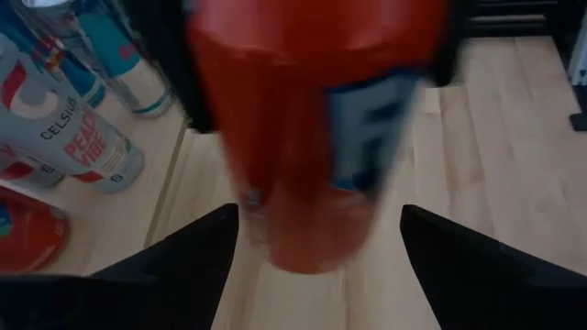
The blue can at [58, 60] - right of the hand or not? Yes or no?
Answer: No.
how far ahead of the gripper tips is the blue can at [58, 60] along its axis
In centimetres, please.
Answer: The forward distance from the fingertips along the tool axis to the blue can at [58, 60] is 21.3 cm.
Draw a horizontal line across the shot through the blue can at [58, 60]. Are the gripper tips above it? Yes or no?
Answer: No.
